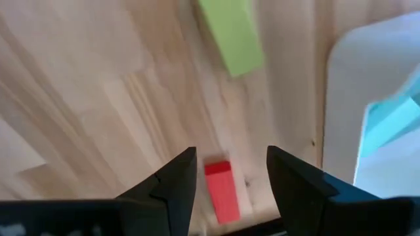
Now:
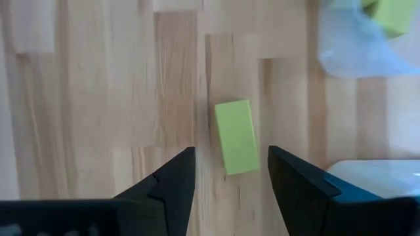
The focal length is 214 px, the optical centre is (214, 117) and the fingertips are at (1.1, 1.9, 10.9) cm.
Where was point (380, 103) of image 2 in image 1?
out of view
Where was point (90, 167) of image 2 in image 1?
[87, 106]
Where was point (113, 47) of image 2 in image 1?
out of view
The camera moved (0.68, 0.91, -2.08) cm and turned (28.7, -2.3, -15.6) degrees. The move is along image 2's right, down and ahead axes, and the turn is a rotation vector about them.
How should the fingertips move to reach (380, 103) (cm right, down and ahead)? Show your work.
Match in image 1: out of view, so can't triangulate
Depth by eye ≈ 19.4 cm
Right of the camera ≈ 15.3 cm
Down from the camera ≈ -1.4 cm
Offset = (right, down, depth) - fingertips = (15.3, -1.4, 19.4) - (1.1, 1.9, 10.9) = (14.2, -3.3, 8.5) cm
If I closed now, would that point be between the fingertips? no
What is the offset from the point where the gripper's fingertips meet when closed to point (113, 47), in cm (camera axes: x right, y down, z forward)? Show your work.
Match in image 1: out of view, so can't triangulate
Depth by eye ≈ 18.6 cm
Right of the camera = (x - centre x) × depth / focal length = (113 - 214) × 18.6 / 214 = -8.8 cm
Down from the camera = (y - centre y) × depth / focal length = (47 - 117) × 18.6 / 214 = -6.1 cm
Offset = (right, down, depth) - fingertips = (-8.8, -6.1, 18.6) - (1.1, 1.9, 10.9) = (-9.9, -8.0, 7.7) cm
If I closed now, would that point be between the fingertips? no
